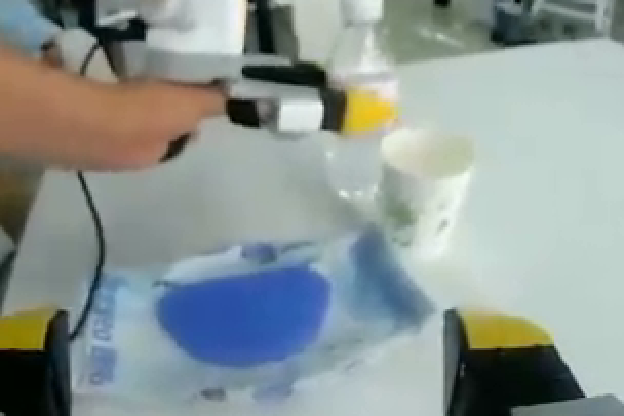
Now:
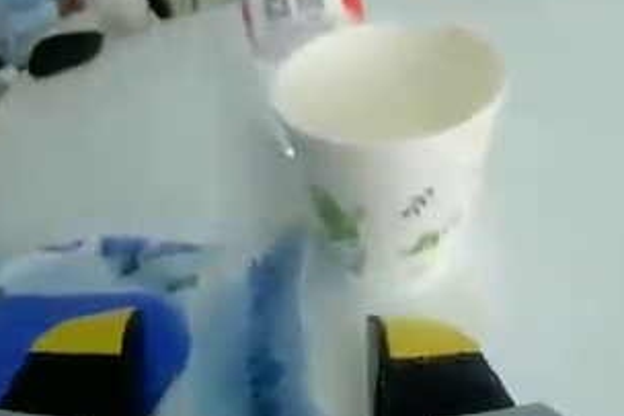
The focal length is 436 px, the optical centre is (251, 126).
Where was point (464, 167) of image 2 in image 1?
[462, 192]
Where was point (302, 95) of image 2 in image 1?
[396, 161]
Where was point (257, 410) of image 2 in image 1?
[387, 305]
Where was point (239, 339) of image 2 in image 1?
[363, 280]
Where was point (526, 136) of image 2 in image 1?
[475, 187]
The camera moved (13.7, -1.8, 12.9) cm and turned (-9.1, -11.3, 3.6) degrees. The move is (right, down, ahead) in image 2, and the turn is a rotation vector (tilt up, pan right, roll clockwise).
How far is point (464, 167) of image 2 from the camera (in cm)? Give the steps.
In image 1: (462, 192)
Lens distortion: too large to triangulate
Estimated depth ≈ 11.3 cm
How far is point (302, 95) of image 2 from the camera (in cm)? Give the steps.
In image 1: (396, 161)
Lens distortion: small
Corrected for the turn = (396, 161) rotated by (9.1, 11.3, -3.6) degrees = (500, 78)
Shift in x = 500 − 302 = 198 px
Pixels from centre = 500 − 251 = 249 px
Depth = (focal length × move right − pixels from centre × move ahead) / shift = (436 × 13.7 − 249 × 12.9) / 198 = (5973.2 − 3212.1) / 198 = 2761.1 / 198 = 13.9 cm
